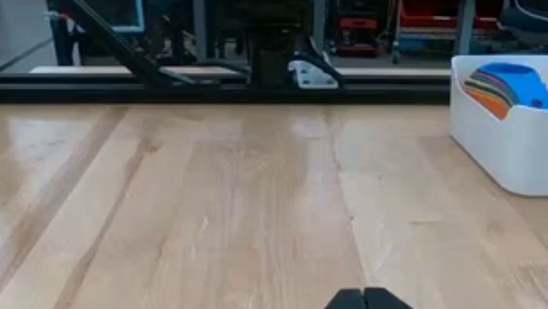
Where along the depth axis is the spot at x=149, y=208, counting from the camera? In cm, please. A rough figure will do. Leave out the unit. 47
How much more distant than the spot at x=229, y=286 is the spot at x=216, y=120? In cm, please. A rough figure will do. Leave out the unit. 30
If you measured straight from the spot at x=174, y=286 to the spot at x=86, y=152 with a ruler, what would you get? In cm, please. A rough figure will do. Leave out the unit. 26
Find the distance between the spot at x=86, y=152 and the camera. In cm, please. A rough figure will do. Leave out the unit. 59
At what distance from the camera does the spot at x=306, y=84 appear? In cm, please. A rough figure will do. Leave out the unit. 74
Estimate how far from the lens the spot at x=429, y=45 is. In cm, please. A rough figure will do. Leave out the unit. 442
